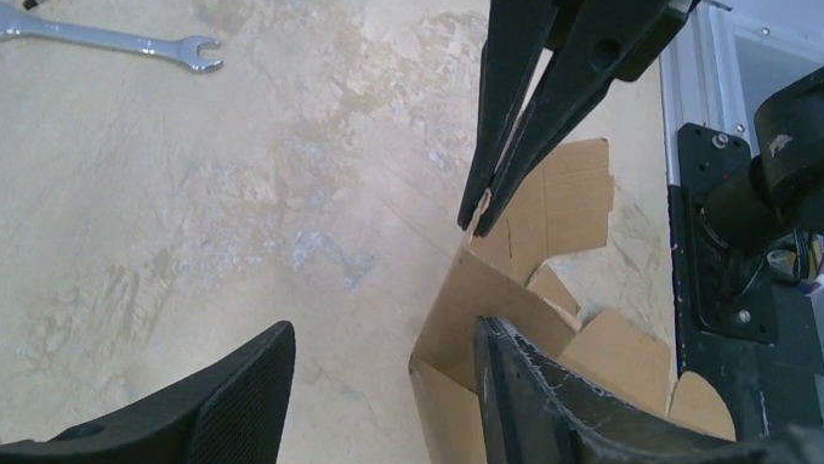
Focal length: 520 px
Let me know the depth of the wrench located at 12,24.
1. 179 mm
2. 370 mm
2.
How far apart sideways are the gripper tips and the wrench located at 12,24, and in what direction?
1. right: 283 mm
2. left: 283 mm
2.
